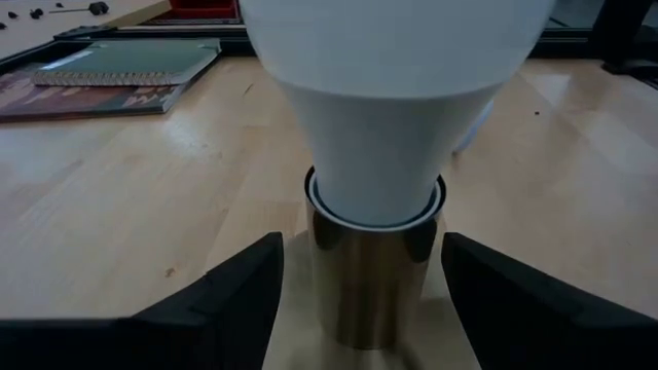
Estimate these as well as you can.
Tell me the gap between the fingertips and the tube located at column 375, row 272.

0.4 in

